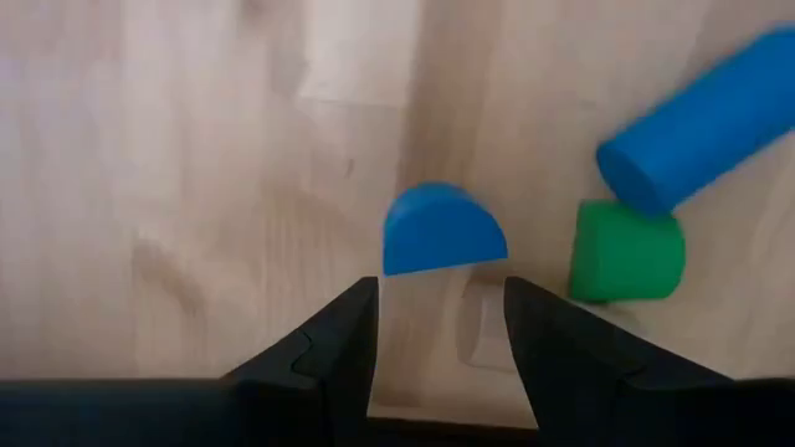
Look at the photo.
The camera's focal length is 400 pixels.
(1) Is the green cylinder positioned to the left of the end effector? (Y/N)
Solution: N.
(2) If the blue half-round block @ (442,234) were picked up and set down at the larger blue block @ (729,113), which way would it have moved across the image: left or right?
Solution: Right.
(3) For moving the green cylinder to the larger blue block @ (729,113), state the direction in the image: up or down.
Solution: Up.
